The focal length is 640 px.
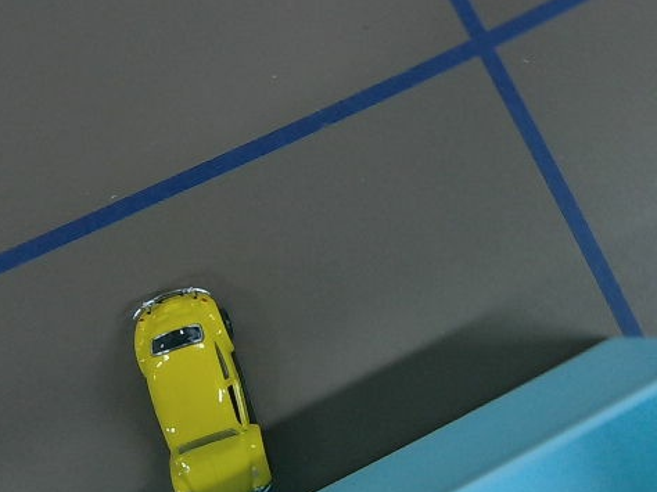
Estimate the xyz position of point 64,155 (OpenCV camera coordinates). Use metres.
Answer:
(-0.154, -0.053, 0.365)

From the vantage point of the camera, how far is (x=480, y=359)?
1.202ft

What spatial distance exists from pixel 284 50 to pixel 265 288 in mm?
141

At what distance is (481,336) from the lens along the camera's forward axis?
367 mm

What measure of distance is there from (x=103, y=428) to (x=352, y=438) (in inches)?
5.47

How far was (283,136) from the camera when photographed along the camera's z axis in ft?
1.210

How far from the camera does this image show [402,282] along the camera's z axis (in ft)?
1.208

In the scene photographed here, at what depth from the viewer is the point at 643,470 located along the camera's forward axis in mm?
361

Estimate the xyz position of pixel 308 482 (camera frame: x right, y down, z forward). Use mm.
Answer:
(-11, 130, 357)

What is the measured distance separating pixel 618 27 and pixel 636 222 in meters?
0.117

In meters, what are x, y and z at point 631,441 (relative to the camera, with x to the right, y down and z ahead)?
(0.165, 0.106, 0.360)

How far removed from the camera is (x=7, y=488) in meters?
0.352

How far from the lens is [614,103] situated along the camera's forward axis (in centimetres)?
37.9

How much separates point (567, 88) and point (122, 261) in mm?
278

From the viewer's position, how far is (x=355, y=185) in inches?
14.56

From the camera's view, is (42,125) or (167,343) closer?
(167,343)

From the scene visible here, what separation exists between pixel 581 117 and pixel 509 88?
45 millimetres

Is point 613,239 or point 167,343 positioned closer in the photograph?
point 167,343

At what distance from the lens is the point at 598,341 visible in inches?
14.57

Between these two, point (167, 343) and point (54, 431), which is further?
point (54, 431)

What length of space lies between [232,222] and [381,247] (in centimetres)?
8.7
